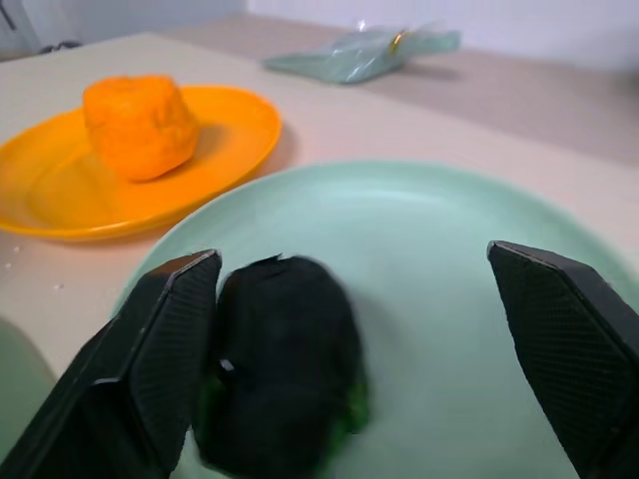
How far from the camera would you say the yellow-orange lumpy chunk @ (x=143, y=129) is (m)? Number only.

0.23

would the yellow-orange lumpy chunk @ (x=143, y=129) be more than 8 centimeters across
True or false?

false

